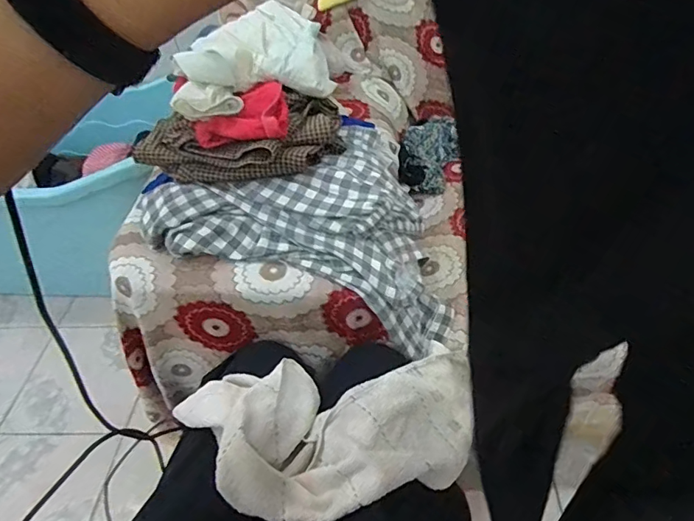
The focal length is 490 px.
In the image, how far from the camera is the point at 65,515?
1001 millimetres

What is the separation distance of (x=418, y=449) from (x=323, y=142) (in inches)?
18.37

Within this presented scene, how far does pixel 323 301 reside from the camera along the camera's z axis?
69.1 centimetres

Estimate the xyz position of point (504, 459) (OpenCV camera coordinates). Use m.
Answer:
(0.184, 0.233, 0.576)

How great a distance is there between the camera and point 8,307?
1.407 m

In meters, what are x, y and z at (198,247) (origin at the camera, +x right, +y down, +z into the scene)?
(-0.212, -0.019, 0.710)

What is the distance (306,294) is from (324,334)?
77 mm

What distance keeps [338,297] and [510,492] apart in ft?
1.047

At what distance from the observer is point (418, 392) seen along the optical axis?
629mm

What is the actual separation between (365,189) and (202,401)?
0.377 meters

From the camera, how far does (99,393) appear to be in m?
1.192

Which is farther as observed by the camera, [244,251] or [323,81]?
[323,81]

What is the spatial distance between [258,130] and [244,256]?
18.4 cm

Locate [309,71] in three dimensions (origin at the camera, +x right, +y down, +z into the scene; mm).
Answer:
(-58, -297, 778)

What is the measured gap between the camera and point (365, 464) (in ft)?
1.688

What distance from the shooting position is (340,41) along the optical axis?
112.9cm

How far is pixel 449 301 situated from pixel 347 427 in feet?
1.019

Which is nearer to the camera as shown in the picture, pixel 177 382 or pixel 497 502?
pixel 497 502

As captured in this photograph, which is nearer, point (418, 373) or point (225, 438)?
point (225, 438)

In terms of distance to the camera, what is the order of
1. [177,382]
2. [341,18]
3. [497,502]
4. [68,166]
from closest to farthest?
[497,502], [177,382], [341,18], [68,166]

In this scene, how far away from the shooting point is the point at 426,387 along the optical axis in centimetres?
64.7

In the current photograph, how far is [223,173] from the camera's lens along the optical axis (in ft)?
2.474

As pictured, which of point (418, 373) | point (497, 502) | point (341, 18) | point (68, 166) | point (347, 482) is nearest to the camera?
point (347, 482)
